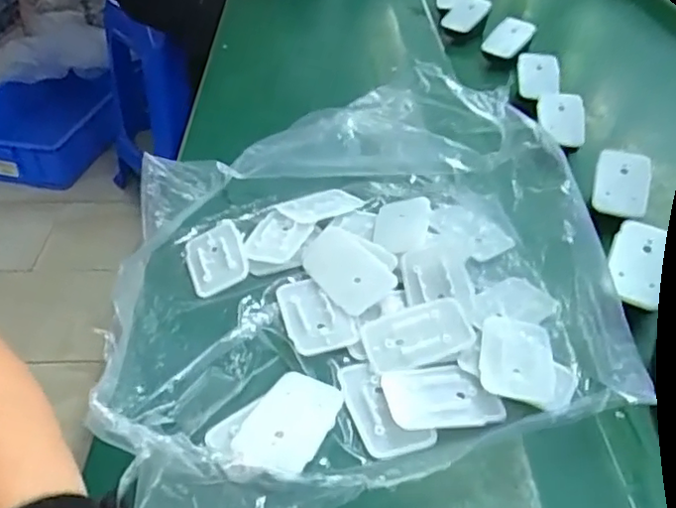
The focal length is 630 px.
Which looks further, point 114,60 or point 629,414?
point 114,60

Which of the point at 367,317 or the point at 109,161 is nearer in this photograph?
the point at 367,317

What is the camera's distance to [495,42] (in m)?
0.708

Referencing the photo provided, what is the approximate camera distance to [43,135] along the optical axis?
1.652 m

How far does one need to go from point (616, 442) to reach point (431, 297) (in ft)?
0.470

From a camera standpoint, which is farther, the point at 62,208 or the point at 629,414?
the point at 62,208

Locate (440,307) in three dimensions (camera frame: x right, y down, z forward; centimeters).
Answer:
(6.7, 3.5, 41.2)

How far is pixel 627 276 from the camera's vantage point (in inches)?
16.87

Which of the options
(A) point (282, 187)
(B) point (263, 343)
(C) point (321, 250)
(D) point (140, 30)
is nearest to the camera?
(B) point (263, 343)

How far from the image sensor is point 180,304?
0.443 metres

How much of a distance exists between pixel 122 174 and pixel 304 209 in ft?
4.312

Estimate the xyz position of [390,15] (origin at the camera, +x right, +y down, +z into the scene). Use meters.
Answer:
(0.075, -0.343, 0.908)

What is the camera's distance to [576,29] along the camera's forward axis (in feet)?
3.758

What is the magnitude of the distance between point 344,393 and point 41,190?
156.0cm

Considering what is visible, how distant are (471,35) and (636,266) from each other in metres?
0.463

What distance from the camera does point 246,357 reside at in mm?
392

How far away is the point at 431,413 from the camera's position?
364 millimetres

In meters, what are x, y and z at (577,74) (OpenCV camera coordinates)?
(0.475, -0.355, 1.250)

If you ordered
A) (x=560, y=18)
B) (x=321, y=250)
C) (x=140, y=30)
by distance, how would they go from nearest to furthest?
(x=321, y=250)
(x=560, y=18)
(x=140, y=30)

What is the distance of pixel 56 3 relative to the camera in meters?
1.851

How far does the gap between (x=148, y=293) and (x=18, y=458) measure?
0.631 ft

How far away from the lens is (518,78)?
64.7 centimetres

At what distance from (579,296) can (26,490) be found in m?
0.288
